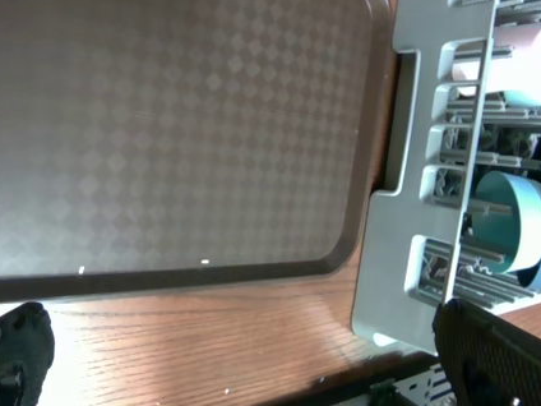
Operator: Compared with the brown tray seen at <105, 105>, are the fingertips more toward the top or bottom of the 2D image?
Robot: bottom
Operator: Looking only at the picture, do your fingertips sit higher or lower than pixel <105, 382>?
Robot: higher
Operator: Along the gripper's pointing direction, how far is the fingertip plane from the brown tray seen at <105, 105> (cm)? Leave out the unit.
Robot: 21.1
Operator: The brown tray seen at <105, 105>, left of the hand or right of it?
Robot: left
